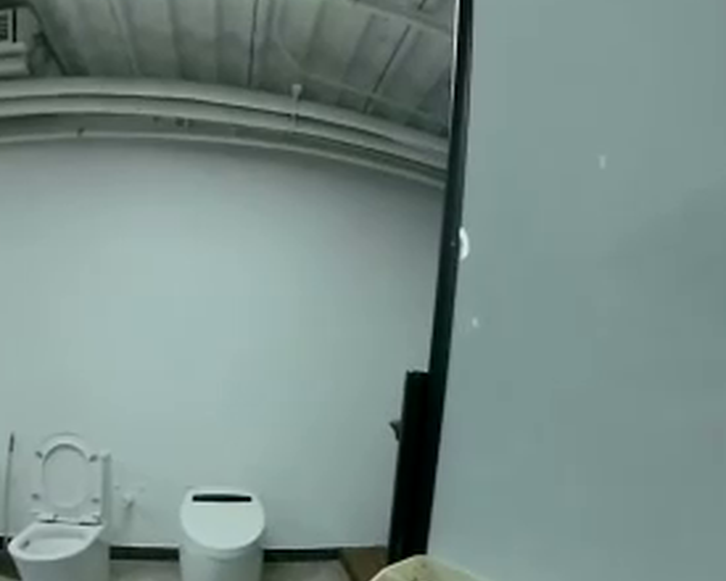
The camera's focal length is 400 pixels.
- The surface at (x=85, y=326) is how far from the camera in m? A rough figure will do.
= 2.0
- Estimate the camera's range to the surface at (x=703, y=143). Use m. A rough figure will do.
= 0.2
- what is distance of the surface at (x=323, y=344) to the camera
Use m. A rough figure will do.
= 2.4
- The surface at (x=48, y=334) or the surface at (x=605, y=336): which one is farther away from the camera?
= surface at (x=48, y=334)
